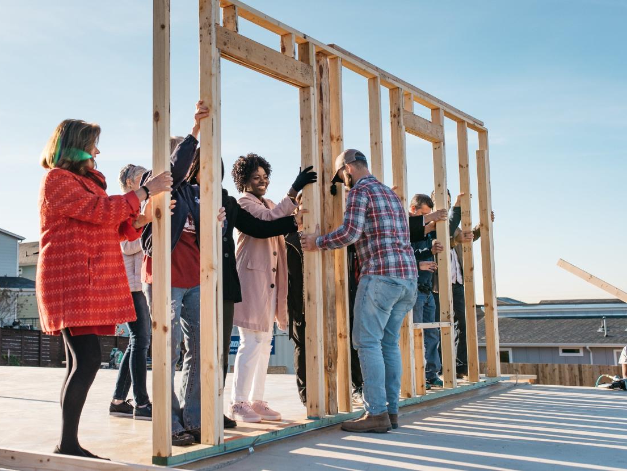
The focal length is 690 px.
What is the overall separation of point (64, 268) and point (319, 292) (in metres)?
1.86

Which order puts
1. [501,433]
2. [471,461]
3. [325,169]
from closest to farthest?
[471,461], [501,433], [325,169]

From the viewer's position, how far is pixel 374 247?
174 inches

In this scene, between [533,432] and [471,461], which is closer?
[471,461]

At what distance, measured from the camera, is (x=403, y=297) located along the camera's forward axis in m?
4.48

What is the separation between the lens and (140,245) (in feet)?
15.3

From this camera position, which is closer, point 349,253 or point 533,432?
point 533,432

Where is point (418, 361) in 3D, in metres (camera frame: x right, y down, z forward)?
(0.89, 1.06, 5.81)

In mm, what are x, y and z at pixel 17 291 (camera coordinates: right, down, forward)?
(-10435, 1959, 24541)

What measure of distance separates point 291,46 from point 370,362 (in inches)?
87.2

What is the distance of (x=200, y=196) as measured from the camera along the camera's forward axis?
3823 mm

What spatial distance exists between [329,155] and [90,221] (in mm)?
2153

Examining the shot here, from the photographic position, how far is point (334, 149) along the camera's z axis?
515 cm

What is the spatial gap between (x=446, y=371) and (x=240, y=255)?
259cm

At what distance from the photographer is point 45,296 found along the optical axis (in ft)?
10.6

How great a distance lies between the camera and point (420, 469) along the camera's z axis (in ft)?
10.6

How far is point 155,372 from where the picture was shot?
3400 mm

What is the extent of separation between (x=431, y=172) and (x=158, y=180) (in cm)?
367

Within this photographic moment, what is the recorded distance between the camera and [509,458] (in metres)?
3.50

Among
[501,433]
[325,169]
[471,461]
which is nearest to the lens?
[471,461]

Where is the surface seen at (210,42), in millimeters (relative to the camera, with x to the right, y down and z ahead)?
(-580, -1087, 3916)

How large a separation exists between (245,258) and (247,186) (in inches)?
20.1

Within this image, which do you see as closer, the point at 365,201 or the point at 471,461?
the point at 471,461
